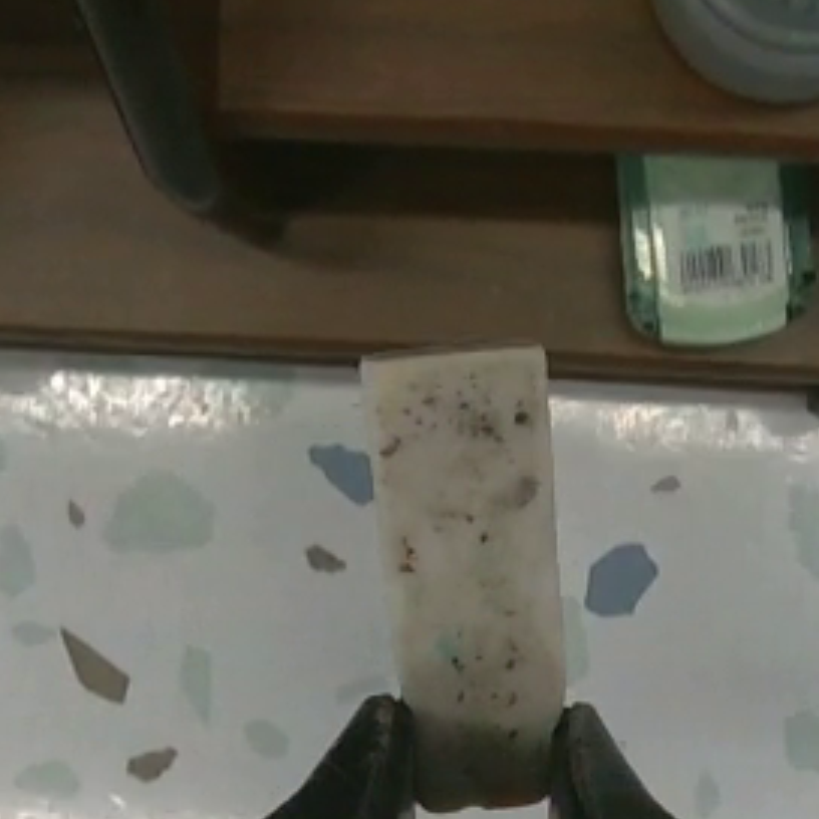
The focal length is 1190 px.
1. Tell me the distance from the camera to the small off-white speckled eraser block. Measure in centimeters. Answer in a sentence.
The distance between the lens and the small off-white speckled eraser block is 12.6 centimeters.
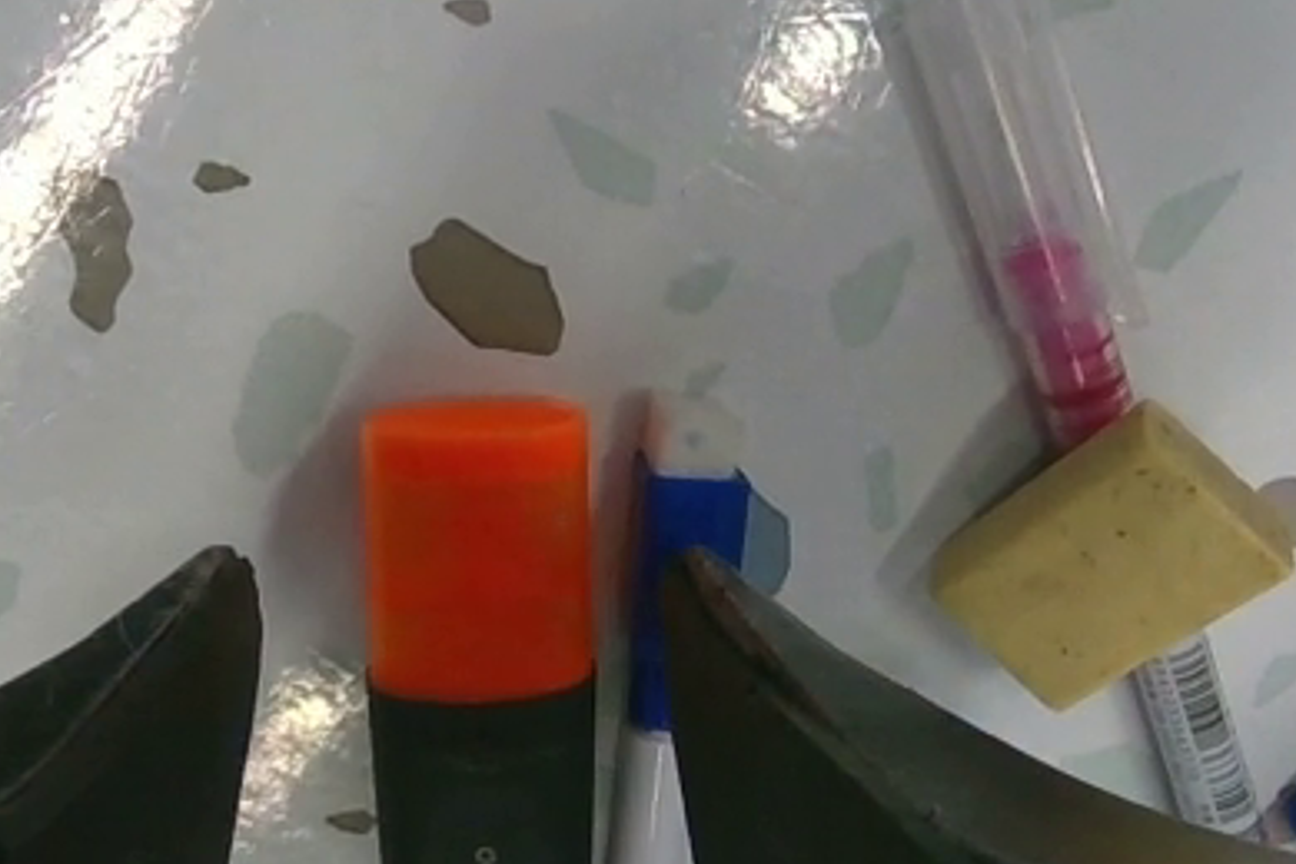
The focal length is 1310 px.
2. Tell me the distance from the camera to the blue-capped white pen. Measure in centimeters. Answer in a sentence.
The distance between the lens and the blue-capped white pen is 15.3 centimeters.
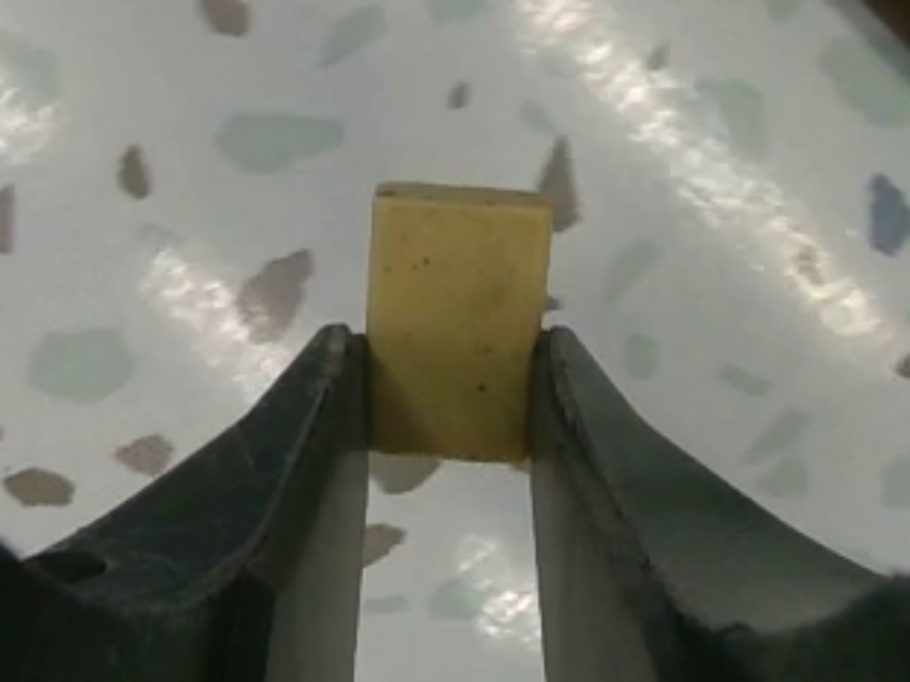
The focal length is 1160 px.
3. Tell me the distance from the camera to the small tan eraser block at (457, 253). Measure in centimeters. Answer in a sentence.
The distance between the lens and the small tan eraser block at (457, 253) is 13.8 centimeters.
